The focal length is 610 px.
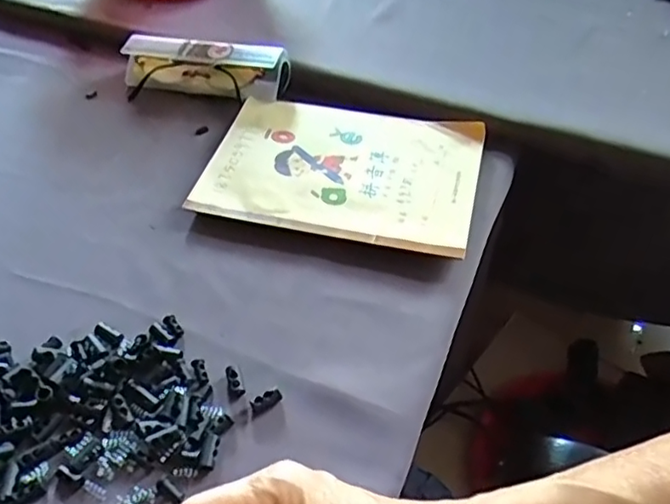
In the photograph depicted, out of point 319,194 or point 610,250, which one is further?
point 610,250

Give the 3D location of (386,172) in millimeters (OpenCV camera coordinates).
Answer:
(41, -63, 479)

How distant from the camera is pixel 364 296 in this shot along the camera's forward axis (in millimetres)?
412

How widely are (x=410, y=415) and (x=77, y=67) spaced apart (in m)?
0.487

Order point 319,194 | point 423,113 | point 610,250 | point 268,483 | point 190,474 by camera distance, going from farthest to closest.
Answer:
point 610,250
point 423,113
point 319,194
point 190,474
point 268,483

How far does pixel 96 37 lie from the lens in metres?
0.632

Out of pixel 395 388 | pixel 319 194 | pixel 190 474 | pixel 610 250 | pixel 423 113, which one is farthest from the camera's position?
pixel 610 250

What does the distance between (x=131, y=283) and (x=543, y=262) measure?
0.416 metres

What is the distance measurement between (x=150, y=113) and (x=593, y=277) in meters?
0.463

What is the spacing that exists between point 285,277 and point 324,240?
1.57 inches

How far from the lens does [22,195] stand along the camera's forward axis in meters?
0.474

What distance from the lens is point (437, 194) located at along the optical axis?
46.1cm

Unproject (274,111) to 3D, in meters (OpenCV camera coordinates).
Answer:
(-0.053, -0.124, 0.533)

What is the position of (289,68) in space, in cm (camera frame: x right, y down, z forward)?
(-4.2, -16.9, 56.0)

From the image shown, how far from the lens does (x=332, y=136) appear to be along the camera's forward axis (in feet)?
1.669

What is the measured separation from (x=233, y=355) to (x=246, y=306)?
0.134ft

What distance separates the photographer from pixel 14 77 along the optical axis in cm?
60.4

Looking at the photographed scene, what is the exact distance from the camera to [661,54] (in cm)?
63.3

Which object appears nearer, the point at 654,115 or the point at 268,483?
the point at 268,483

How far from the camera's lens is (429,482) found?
1.406 feet

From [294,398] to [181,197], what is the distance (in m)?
0.195

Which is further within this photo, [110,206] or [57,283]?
[110,206]

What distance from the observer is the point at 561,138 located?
19.45 inches
